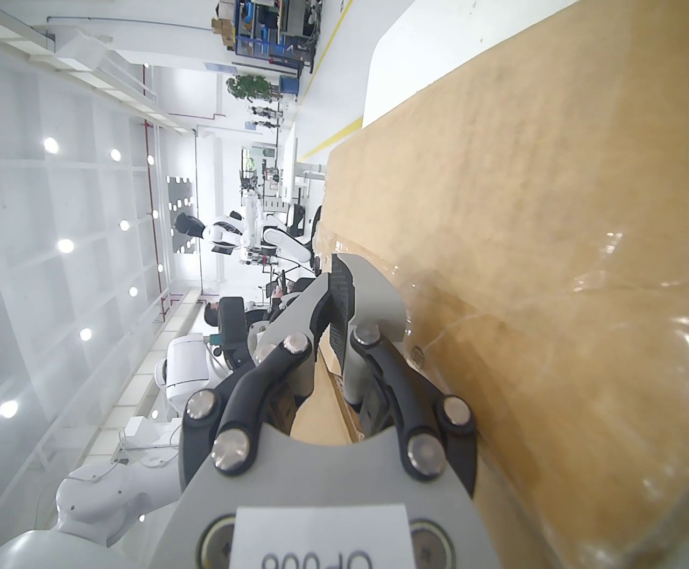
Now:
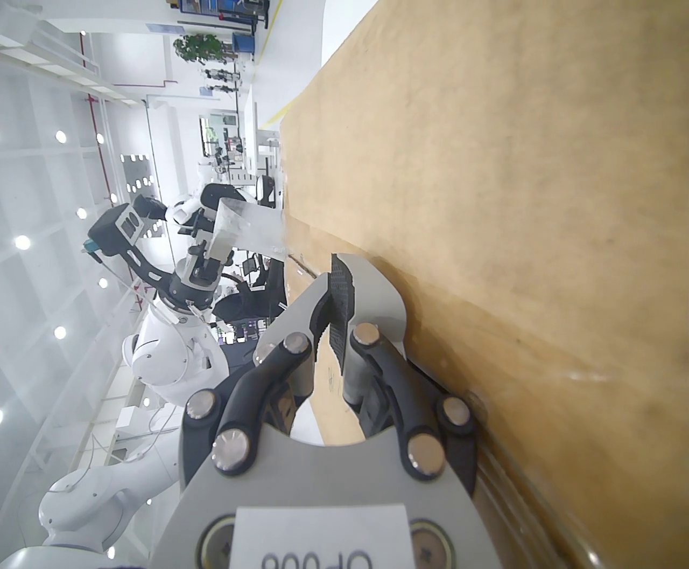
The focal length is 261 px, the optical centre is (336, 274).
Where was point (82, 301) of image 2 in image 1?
[111, 307]
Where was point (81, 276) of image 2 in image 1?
[113, 283]
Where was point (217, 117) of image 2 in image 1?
[257, 149]
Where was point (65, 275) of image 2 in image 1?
[100, 280]
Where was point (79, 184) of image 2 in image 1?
[126, 198]
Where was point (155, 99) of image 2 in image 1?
[204, 129]
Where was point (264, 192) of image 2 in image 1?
[294, 219]
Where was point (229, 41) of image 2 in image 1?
[276, 82]
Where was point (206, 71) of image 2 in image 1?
[253, 108]
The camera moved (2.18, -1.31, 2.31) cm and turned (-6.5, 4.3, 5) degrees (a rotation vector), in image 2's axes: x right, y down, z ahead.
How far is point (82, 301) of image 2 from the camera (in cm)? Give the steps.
In image 1: (111, 307)
Lens distortion: too large to triangulate
Depth ≈ 496.2 cm
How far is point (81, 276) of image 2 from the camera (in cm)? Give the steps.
In image 1: (113, 283)
Lens distortion: too large to triangulate
Depth ≈ 500.0 cm
